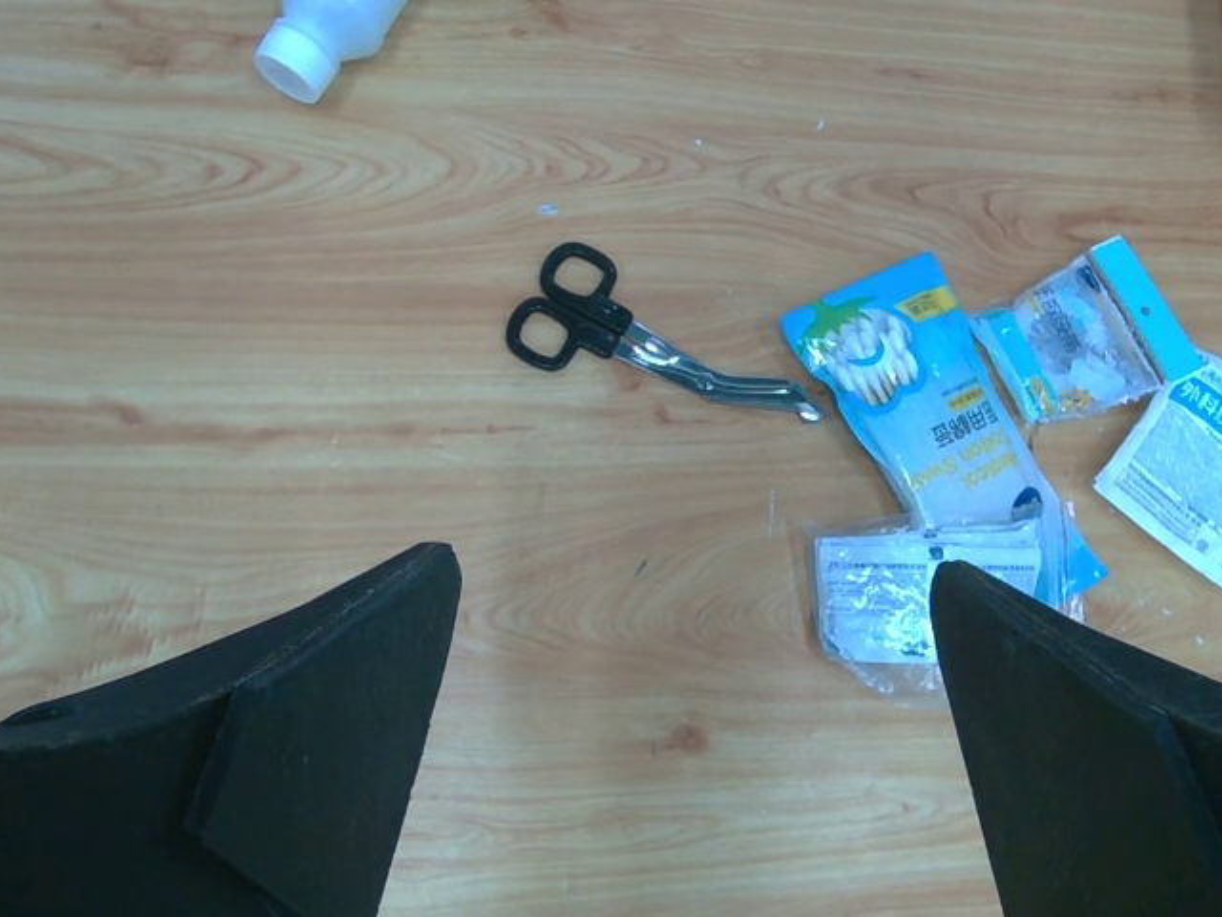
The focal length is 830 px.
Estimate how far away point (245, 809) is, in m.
0.081
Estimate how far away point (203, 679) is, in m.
0.085
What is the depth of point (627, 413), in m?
0.372
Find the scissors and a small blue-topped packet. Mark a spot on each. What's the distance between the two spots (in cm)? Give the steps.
Scissors: pixel (604, 329), depth ~ 37.3 cm
Small blue-topped packet: pixel (1087, 342), depth ~ 39.4 cm
Gap across the image ~ 23.0 cm
Depth gap = 39.4 - 37.3 = 2.1 cm
Distance = sqrt(gap across the image**2 + depth gap**2) = sqrt(23.0**2 + 2.1**2) = 23.1 cm
